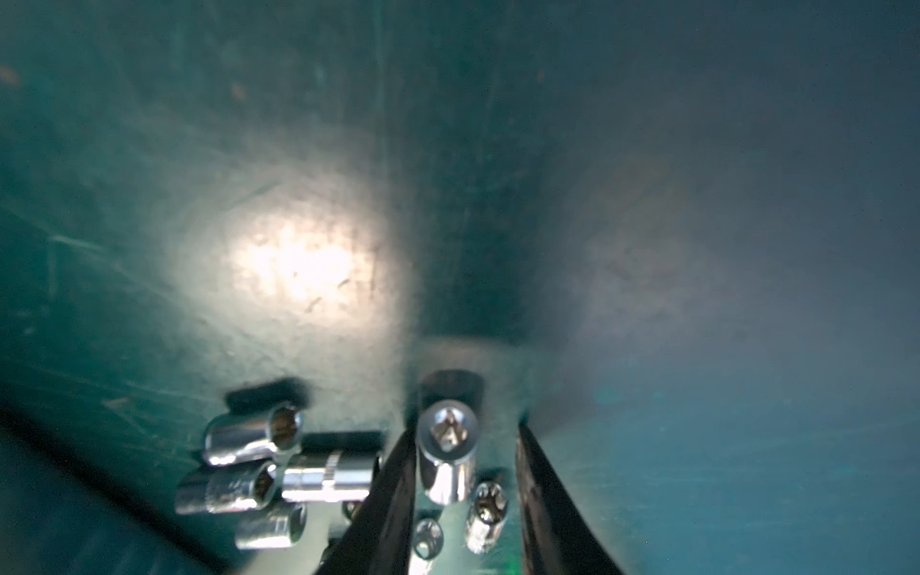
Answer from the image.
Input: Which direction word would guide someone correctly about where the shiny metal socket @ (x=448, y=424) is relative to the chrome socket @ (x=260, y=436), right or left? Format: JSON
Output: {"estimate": "right"}
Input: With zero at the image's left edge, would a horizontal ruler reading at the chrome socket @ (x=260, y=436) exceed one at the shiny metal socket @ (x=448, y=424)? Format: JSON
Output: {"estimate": "no"}
